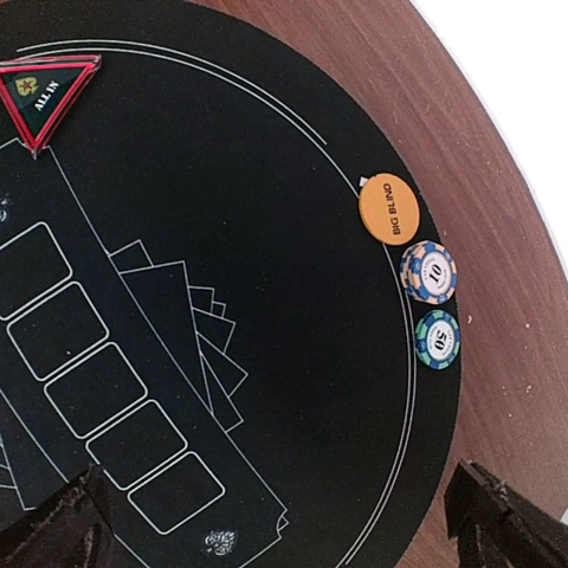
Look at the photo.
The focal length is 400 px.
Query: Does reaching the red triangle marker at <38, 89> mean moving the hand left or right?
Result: left
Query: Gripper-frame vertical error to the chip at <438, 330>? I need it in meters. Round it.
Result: down by 0.05 m
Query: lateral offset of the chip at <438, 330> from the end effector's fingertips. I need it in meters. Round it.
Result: right by 0.11 m
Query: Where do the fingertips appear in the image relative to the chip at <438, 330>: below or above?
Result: below
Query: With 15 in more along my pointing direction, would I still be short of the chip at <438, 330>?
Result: no
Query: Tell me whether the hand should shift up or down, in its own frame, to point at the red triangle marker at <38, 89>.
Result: up
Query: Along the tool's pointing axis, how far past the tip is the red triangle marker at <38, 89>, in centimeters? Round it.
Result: 14 cm
